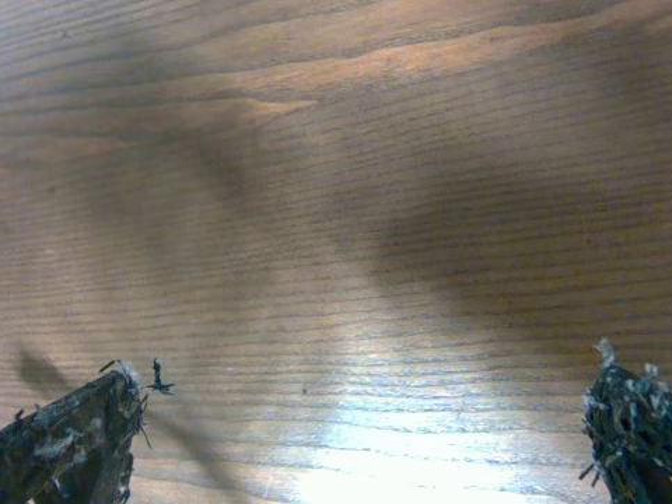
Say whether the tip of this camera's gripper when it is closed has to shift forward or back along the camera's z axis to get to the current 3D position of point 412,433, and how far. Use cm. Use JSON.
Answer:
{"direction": "forward", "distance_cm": 7.9}

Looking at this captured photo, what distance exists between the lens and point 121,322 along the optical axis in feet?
0.75

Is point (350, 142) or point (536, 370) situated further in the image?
point (350, 142)

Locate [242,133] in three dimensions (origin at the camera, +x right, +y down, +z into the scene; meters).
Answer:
(-0.046, -0.058, 0.225)

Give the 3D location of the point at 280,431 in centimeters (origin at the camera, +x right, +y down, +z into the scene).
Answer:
(-2.3, 7.6, 19.2)

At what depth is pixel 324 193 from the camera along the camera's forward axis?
0.672 feet

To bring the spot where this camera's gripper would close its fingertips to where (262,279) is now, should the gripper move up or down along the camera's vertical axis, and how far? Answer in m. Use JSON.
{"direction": "up", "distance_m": 0.022}

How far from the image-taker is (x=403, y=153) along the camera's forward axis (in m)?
0.20

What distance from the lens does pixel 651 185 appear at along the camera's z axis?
16.1cm

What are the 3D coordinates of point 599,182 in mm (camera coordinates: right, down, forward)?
(100, -26, 167)

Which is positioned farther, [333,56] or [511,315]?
[333,56]

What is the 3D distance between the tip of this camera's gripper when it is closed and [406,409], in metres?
0.09

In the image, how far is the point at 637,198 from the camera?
162 millimetres

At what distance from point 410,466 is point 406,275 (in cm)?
7.4

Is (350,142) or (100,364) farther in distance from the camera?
(100,364)

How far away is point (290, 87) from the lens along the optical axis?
0.725 feet

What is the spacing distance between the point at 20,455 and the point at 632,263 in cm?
18.0

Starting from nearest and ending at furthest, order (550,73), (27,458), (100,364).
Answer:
(27,458), (550,73), (100,364)

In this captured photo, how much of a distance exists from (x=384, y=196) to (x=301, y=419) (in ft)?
0.33

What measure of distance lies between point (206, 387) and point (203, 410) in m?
0.01

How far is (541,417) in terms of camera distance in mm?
160

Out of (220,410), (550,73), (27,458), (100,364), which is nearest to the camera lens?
(27,458)

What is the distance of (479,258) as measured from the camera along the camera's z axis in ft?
0.58

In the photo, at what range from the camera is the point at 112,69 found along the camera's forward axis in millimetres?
263

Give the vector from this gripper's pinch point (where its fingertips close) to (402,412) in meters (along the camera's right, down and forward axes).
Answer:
(0.023, 0.028, 0.082)

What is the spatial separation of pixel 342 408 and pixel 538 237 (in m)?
0.10

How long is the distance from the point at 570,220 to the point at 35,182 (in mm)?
282
